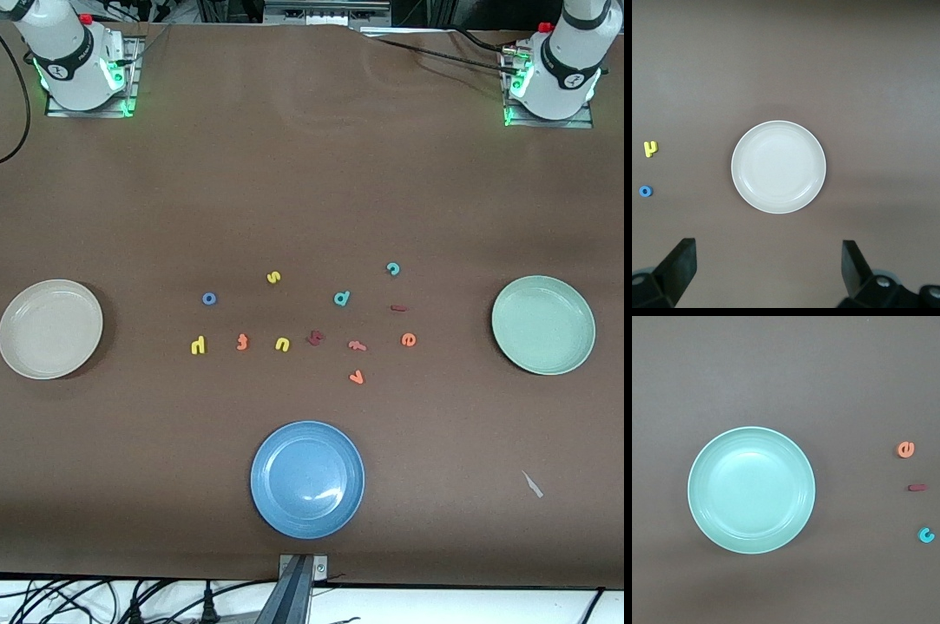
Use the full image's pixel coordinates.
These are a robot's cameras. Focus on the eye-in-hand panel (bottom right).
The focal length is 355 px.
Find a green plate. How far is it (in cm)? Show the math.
Location: (751, 490)
Endpoints: (687, 490), (816, 490)
Size in pixels = 816 - 687 = 129 px
True size ≈ 19.9 cm
Depth = focal length · true size / size in pixels = 355 · 19.9 / 129 = 54.8 cm
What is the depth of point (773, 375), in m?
0.542
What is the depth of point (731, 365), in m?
0.537
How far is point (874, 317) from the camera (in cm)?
53.0
